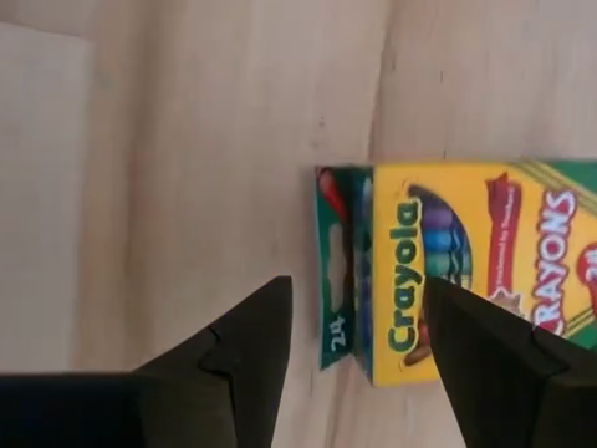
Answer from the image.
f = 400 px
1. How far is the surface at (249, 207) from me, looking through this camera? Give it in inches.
5.7 inches
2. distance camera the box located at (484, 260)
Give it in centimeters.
13.0 centimeters
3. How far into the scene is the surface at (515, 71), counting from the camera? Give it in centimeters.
15.4 centimeters
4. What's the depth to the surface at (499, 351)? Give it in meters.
0.067 meters
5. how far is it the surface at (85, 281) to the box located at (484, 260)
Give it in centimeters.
13.3 centimeters
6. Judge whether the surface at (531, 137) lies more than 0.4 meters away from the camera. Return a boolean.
false
